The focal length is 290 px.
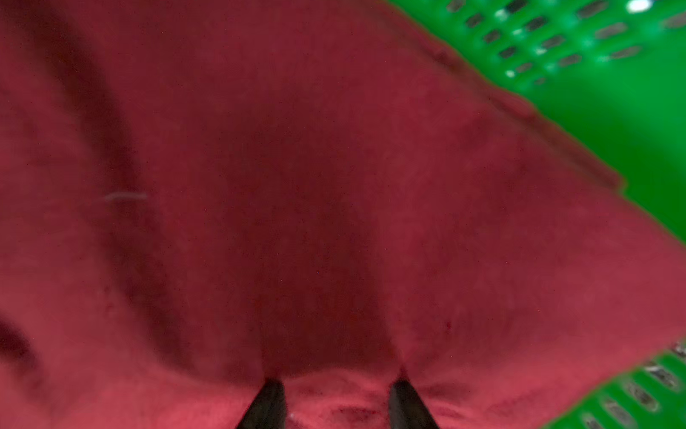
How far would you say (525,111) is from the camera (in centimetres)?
9.9

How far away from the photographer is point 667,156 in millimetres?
91

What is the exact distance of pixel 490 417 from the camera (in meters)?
0.106

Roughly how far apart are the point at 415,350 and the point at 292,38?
0.103 meters

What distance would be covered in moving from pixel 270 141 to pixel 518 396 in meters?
0.125

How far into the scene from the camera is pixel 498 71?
96 millimetres

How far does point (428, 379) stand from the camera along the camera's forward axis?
0.324ft

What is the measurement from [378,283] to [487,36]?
8.0 centimetres

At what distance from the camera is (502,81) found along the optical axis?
0.098 meters

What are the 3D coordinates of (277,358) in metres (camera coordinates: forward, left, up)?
(0.098, 0.023, -0.048)

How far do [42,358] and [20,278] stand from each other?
0.086 feet

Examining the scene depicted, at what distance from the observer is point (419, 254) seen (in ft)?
0.336

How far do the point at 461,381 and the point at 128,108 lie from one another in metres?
0.133

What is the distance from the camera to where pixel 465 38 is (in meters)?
0.092

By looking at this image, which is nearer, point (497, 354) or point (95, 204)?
point (95, 204)

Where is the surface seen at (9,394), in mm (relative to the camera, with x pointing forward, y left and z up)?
(82, 104, -52)

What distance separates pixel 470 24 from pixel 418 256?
6.9 cm

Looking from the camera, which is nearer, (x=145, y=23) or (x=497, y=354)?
(x=145, y=23)

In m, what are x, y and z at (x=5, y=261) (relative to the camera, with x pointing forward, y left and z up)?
(0.076, 0.095, -0.012)

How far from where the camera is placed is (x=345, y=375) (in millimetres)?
99

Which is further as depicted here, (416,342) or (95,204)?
(416,342)
